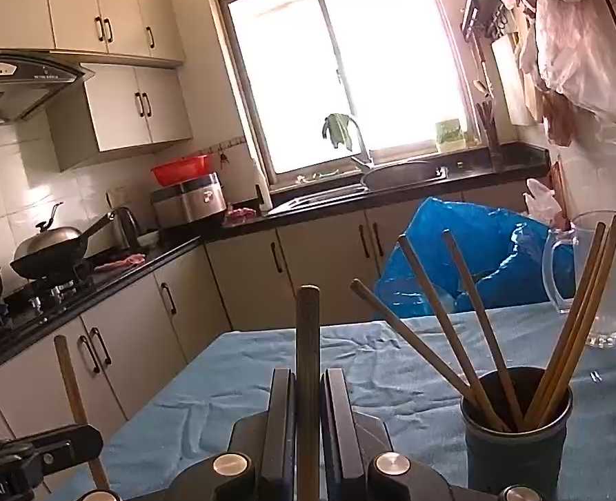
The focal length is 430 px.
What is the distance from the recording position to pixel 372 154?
2.132m

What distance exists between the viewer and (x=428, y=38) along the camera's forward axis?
1863 millimetres

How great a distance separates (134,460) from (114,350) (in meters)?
0.912

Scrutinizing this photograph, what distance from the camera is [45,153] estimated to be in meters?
1.647

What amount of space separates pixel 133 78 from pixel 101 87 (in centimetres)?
25.3

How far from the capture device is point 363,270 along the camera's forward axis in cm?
163.1

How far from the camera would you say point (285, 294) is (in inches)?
69.76

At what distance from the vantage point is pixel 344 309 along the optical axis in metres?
1.707

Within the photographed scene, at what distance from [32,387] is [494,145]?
1.987m

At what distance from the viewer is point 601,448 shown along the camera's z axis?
10.93 inches

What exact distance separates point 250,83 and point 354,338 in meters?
1.968

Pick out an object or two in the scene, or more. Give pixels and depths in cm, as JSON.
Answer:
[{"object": "dark round holder", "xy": [515, 448], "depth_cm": 22.3}]

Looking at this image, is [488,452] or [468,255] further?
[468,255]

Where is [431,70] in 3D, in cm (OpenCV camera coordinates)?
(61.2, -89.6, 191.1)

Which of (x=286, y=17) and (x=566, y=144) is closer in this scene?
(x=566, y=144)

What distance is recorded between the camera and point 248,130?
2211mm

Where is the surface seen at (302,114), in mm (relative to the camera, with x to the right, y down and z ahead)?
(-28, -735, 2208)
